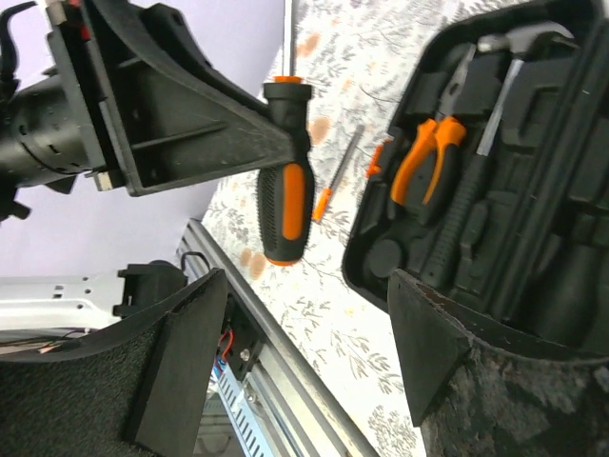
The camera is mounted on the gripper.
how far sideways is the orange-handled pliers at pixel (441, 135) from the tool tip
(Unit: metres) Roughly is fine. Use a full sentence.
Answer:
The lateral offset of the orange-handled pliers at pixel (441, 135) from the gripper fingertips is 0.11 metres right.
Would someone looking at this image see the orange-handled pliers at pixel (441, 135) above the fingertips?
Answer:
Yes.
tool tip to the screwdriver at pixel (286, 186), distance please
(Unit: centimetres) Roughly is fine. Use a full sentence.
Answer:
The distance separating the screwdriver at pixel (286, 186) from the fingertips is 6 centimetres.
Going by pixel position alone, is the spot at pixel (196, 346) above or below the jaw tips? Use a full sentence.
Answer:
In the camera image, the spot at pixel (196, 346) is below the jaw tips.
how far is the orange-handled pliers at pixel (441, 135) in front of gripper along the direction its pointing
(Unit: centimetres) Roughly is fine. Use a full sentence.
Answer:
The along-axis distance from the fingertips to the orange-handled pliers at pixel (441, 135) works out to 17 centimetres.
